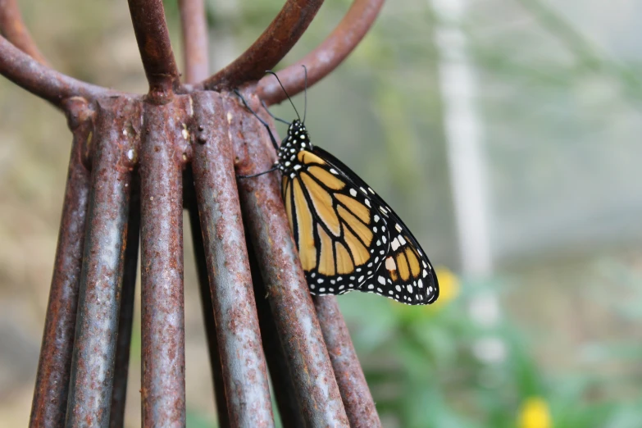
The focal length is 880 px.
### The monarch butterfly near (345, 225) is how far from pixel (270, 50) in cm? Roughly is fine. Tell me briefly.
About 7 cm.

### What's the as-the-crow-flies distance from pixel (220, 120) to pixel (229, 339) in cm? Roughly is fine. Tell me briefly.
Around 5 cm, point to point.

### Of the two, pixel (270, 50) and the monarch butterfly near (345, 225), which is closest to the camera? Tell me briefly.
That's pixel (270, 50).

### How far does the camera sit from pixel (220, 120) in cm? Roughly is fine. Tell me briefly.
19 cm.

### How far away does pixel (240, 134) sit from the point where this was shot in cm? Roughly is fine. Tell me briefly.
I'd estimate 19 cm.

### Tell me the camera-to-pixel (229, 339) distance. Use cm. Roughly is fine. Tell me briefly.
Roughly 17 cm.

